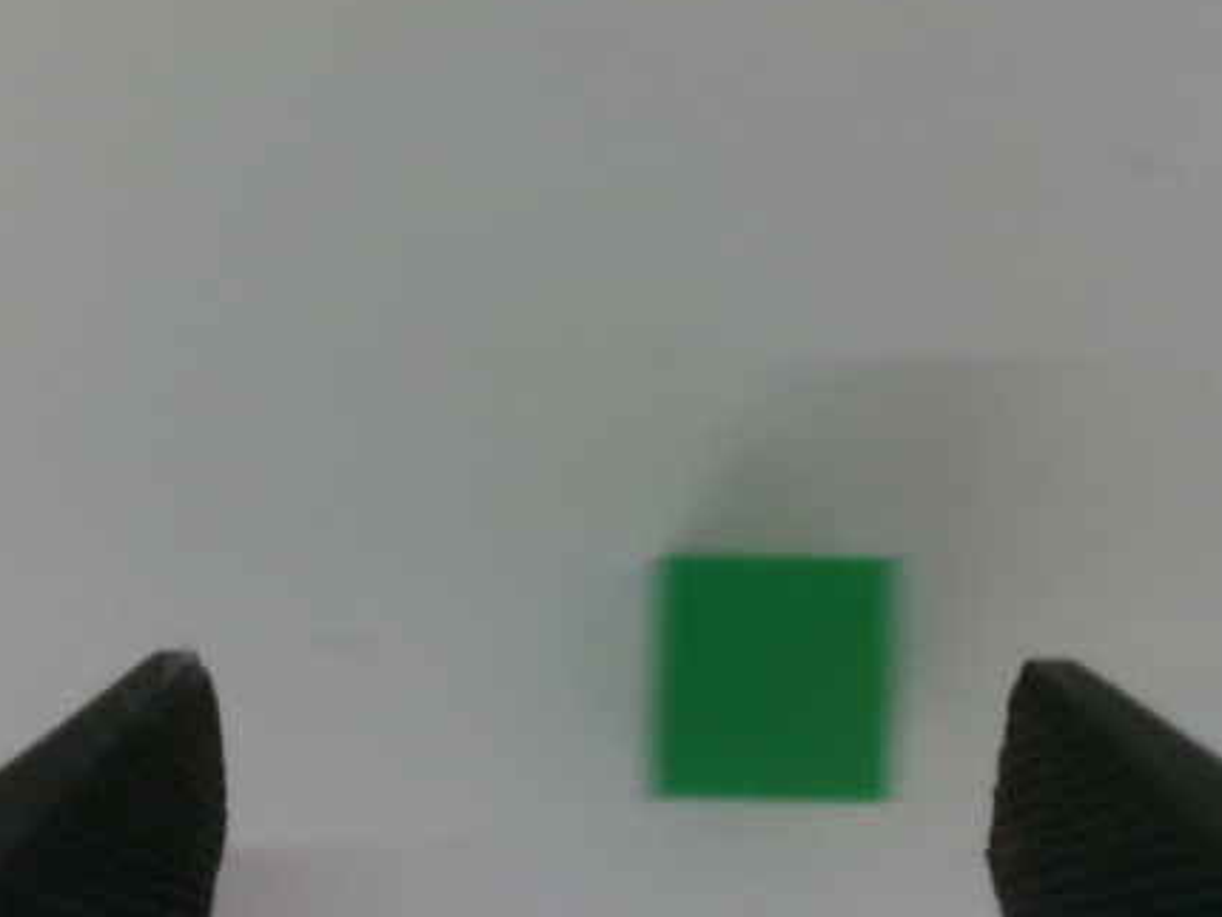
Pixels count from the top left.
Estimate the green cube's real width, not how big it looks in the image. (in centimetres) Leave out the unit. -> 4.8
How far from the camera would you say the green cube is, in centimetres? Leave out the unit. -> 27.1
